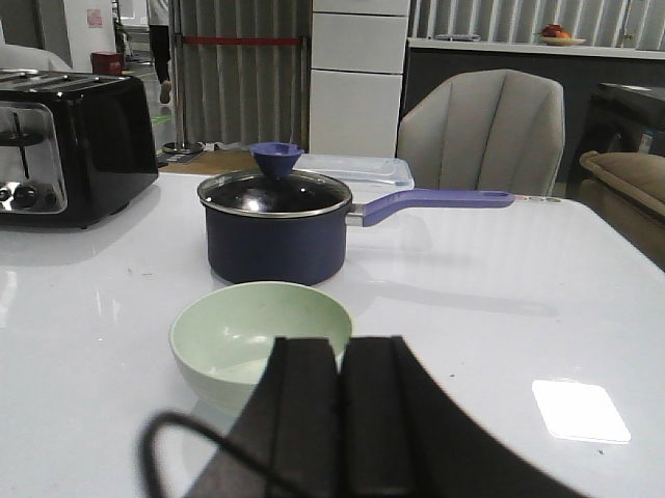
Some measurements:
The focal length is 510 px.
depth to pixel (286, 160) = 56.6 centimeters
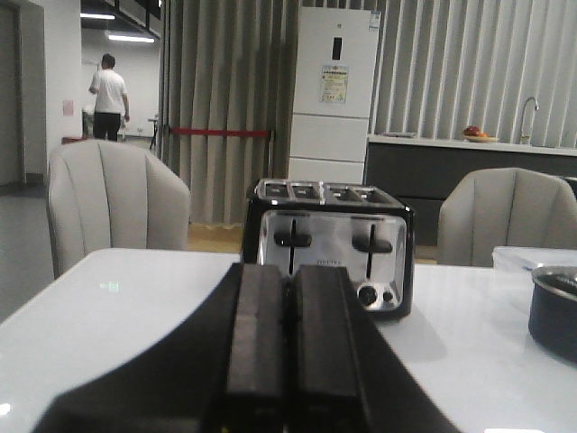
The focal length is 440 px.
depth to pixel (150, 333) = 59.8 centimeters
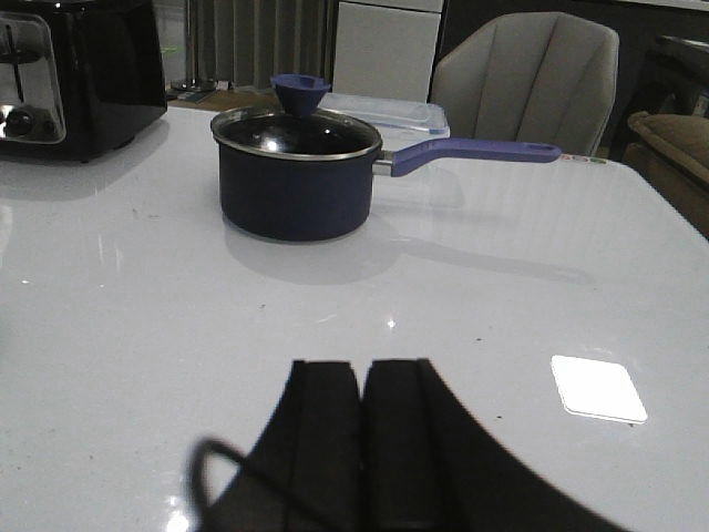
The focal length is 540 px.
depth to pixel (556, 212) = 67.7 centimeters
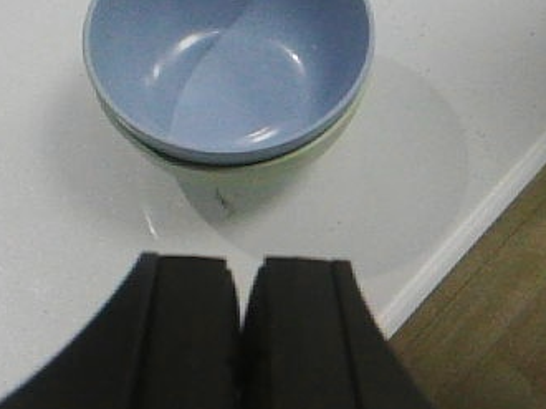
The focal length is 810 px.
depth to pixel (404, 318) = 37.9 centimeters
